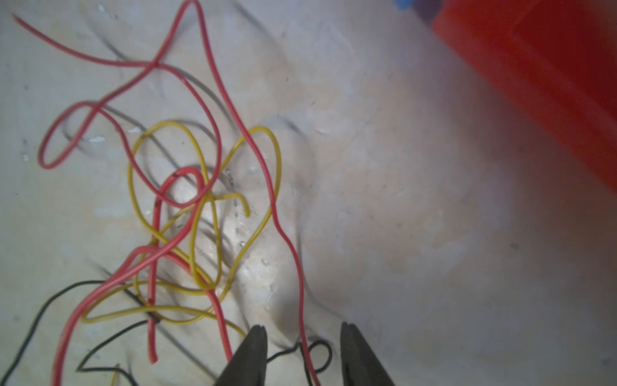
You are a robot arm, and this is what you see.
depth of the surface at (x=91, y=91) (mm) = 99
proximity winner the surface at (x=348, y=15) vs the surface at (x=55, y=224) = surface at (x=348, y=15)
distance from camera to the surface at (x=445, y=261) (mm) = 90
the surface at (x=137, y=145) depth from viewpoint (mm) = 100
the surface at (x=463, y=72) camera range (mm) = 79
